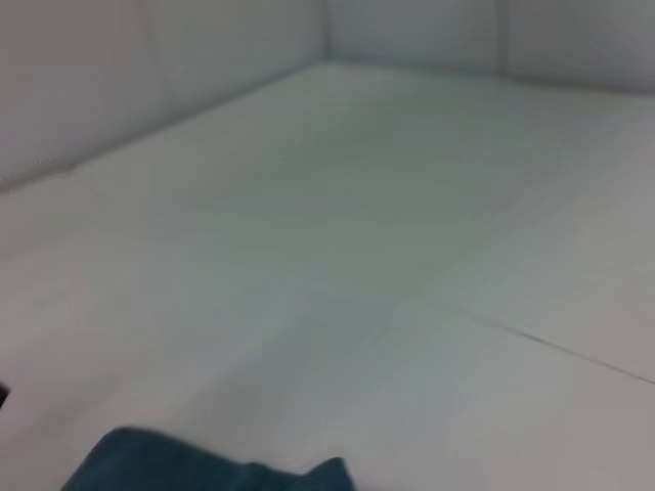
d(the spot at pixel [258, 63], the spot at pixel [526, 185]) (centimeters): 60.4
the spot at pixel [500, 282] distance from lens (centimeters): 53.3
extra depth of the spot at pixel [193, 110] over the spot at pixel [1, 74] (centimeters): 23.6
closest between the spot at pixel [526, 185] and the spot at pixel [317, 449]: spot at pixel [317, 449]
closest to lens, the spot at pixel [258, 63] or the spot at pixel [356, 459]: spot at pixel [356, 459]
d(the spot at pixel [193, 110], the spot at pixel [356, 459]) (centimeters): 77.1
